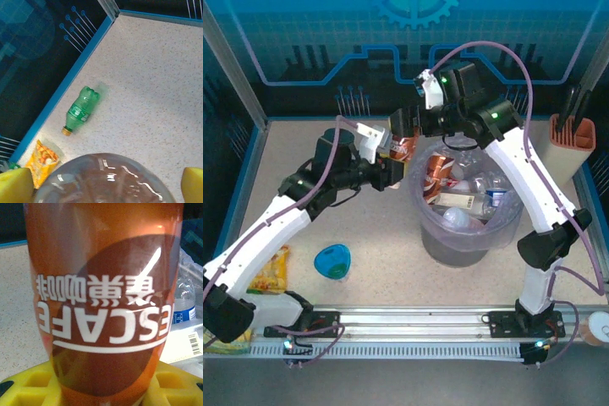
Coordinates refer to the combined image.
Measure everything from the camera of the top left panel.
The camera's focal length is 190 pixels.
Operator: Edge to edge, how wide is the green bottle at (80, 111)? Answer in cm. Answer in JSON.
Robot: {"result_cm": 6.4}
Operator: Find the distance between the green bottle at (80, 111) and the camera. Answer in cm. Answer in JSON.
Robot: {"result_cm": 56.7}
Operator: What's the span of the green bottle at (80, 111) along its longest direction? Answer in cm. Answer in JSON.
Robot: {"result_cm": 14.6}
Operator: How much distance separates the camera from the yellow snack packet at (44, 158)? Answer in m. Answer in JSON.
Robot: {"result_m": 0.594}
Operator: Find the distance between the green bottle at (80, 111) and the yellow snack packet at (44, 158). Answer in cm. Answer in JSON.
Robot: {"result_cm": 18.7}
